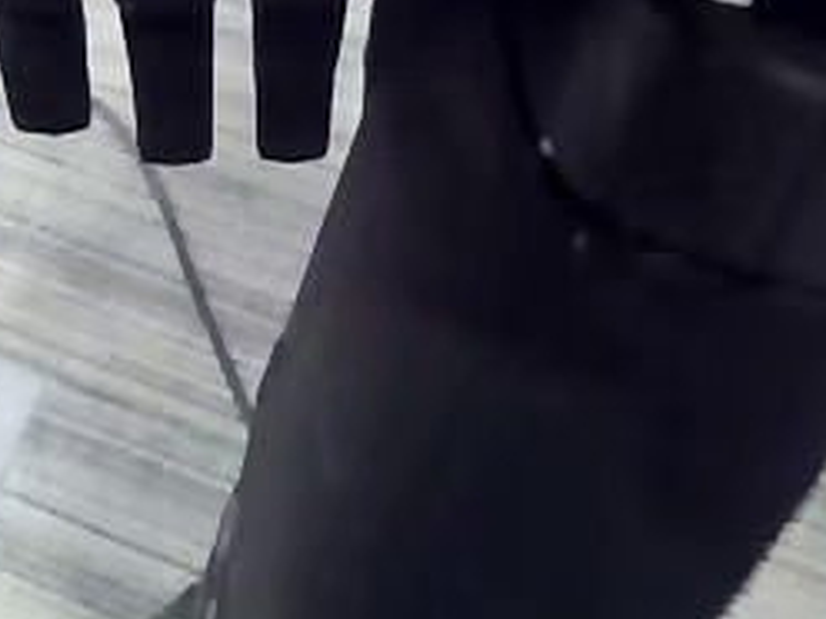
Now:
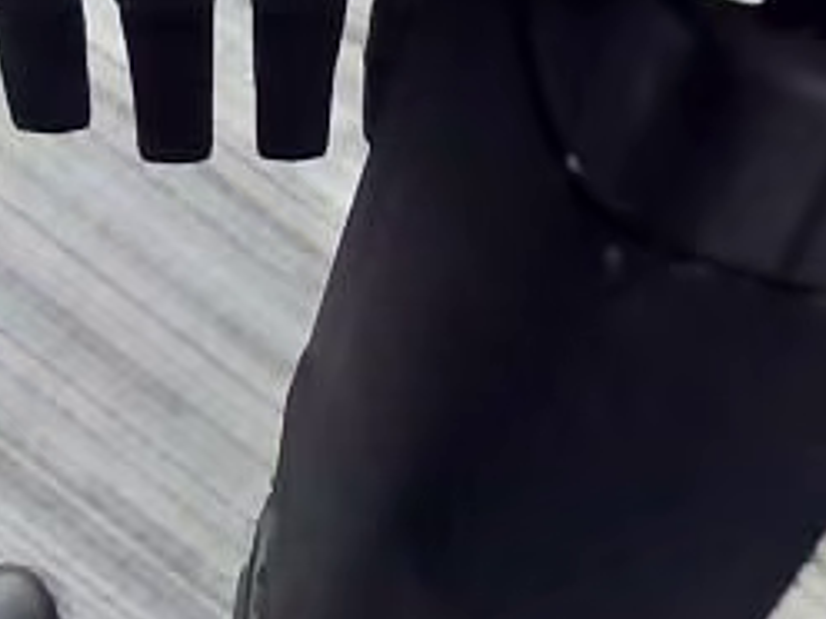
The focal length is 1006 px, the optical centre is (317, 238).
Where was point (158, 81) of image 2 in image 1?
on the gripper
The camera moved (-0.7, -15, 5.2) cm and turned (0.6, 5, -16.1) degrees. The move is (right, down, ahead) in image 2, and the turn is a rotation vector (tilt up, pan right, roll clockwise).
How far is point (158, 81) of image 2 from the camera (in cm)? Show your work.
In image 1: it moves with the camera, so can't triangulate
Depth ≈ 15.4 cm
